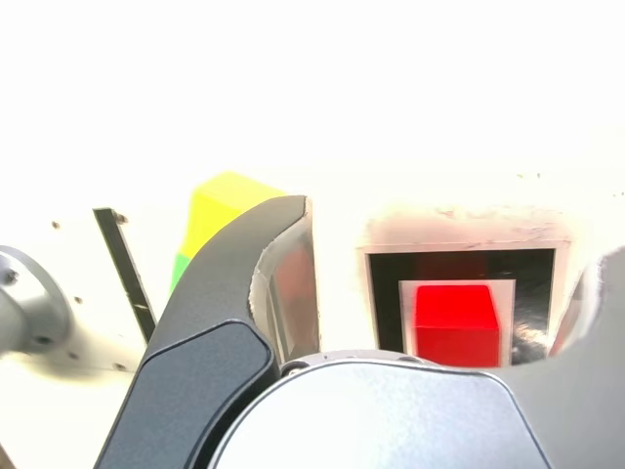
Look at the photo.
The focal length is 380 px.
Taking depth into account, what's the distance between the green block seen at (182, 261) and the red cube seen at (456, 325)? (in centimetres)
14.8 centimeters
